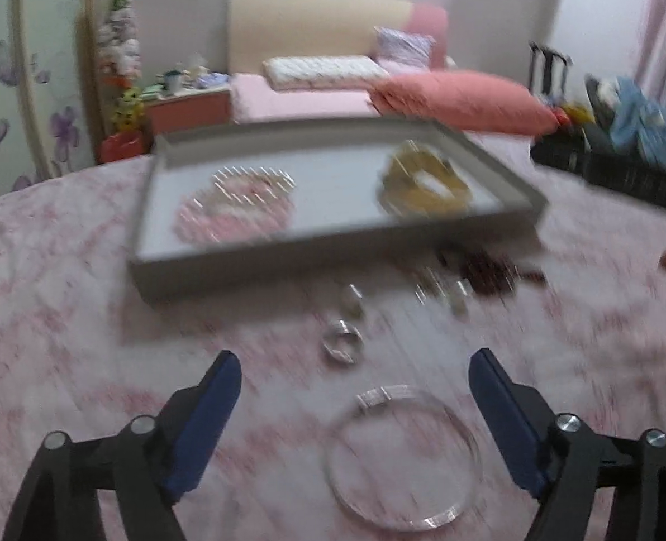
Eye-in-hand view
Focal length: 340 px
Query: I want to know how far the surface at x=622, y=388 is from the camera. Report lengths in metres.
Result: Roughly 0.156 m.
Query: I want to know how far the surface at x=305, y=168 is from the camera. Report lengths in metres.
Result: Roughly 0.326 m.
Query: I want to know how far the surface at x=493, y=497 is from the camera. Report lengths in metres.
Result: Roughly 0.119 m.
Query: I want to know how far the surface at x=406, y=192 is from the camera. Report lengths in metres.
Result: Roughly 0.274 m.
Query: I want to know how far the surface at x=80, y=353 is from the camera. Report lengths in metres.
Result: Roughly 0.159 m.
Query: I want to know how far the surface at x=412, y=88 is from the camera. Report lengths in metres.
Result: Roughly 1.148 m.
